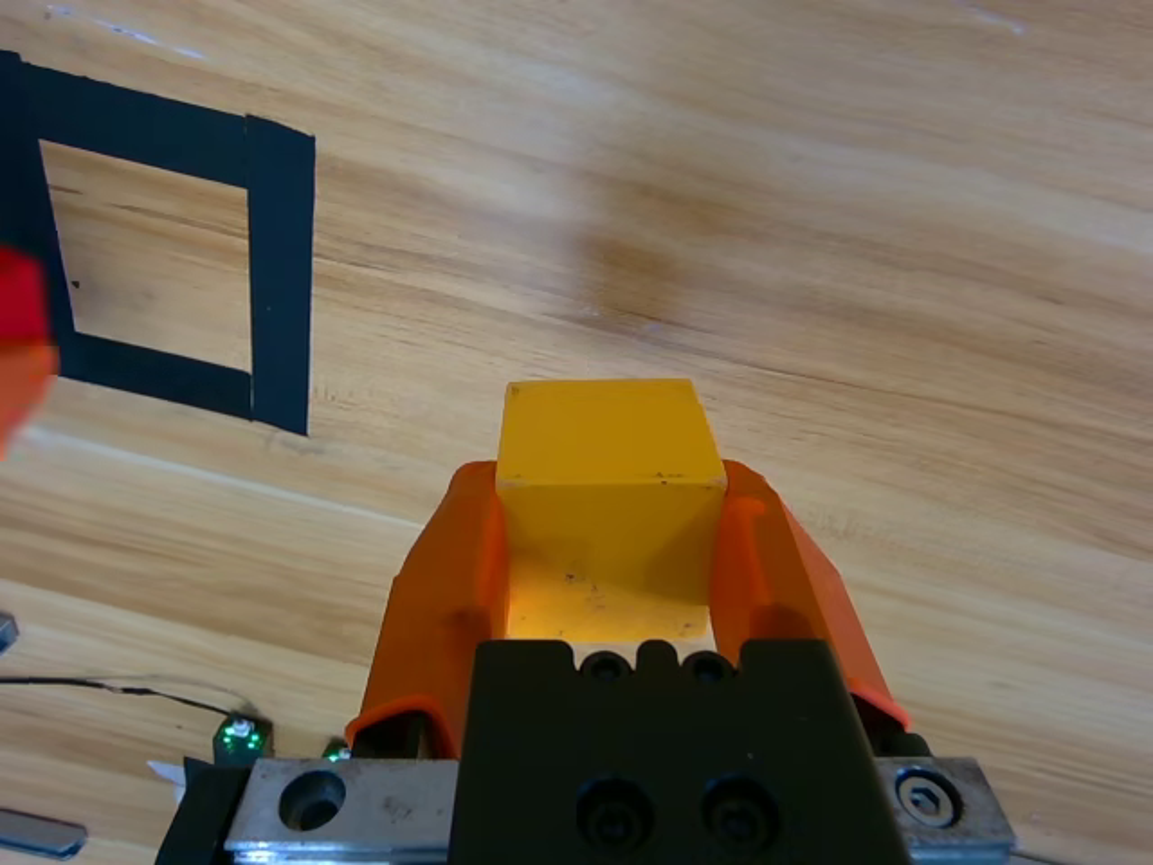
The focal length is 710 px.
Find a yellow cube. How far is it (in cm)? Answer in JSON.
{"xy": [609, 473], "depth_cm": 12.8}
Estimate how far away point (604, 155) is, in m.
0.189
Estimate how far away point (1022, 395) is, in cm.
21.3
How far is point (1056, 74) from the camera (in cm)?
16.7
